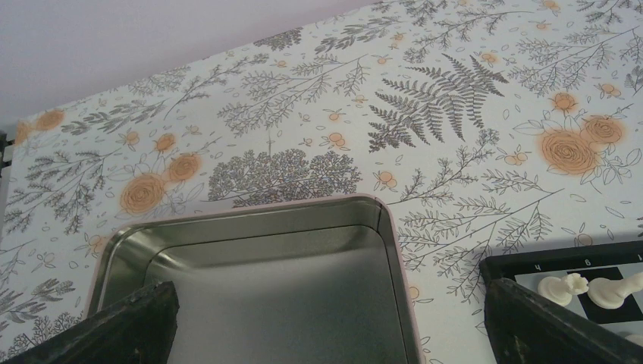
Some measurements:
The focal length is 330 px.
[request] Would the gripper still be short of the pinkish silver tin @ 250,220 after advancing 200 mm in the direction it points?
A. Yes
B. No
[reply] B. No
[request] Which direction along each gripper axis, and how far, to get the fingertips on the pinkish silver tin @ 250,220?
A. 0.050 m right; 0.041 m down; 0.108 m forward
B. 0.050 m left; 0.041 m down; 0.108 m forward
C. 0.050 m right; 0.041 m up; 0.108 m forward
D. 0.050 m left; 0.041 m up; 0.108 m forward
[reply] B. 0.050 m left; 0.041 m down; 0.108 m forward
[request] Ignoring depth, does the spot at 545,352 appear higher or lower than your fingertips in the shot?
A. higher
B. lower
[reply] B. lower
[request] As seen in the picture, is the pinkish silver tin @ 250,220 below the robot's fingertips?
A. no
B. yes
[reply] A. no
